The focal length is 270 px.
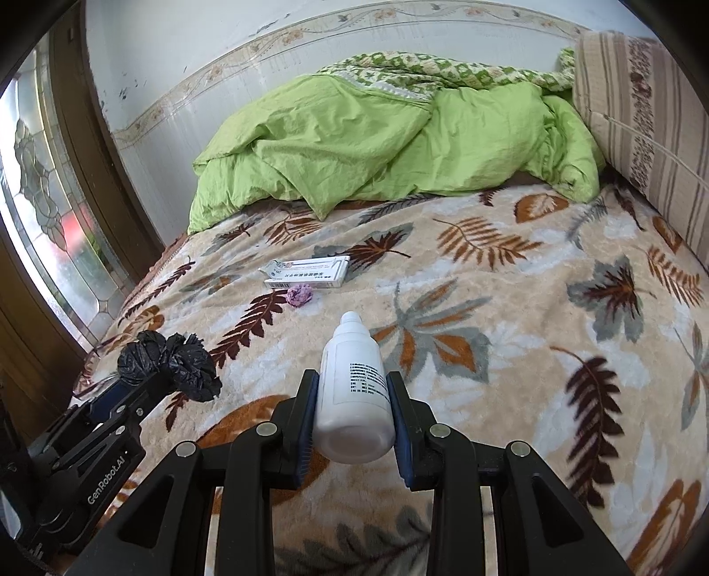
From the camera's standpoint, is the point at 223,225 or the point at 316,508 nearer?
the point at 316,508

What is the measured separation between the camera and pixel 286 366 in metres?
0.266

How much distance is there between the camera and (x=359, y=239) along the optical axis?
421mm

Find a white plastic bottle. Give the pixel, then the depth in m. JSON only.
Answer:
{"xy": [355, 390], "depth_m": 0.095}

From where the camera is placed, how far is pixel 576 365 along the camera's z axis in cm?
17.3

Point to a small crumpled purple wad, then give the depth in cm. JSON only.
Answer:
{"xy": [300, 296], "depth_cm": 32.0}

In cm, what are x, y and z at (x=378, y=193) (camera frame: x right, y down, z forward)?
(5.9, -22.8, 51.9)

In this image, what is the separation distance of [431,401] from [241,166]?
0.603 metres

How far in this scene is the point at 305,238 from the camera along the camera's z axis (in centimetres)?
45.8

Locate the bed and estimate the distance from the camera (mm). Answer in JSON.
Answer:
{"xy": [554, 288], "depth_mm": 242}

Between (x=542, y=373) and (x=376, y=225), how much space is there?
34.3 cm

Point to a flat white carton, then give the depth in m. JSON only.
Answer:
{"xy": [306, 273], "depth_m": 0.358}

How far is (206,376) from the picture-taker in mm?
159

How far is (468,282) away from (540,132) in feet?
1.509

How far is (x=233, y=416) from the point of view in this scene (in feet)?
0.748

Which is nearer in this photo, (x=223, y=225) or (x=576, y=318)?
(x=576, y=318)

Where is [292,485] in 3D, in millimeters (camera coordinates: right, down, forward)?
(-16, 51, 64)

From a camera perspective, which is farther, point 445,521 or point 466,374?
point 466,374

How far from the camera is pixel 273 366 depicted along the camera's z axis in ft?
0.884

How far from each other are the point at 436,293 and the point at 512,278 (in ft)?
0.315

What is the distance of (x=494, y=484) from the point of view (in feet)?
0.199
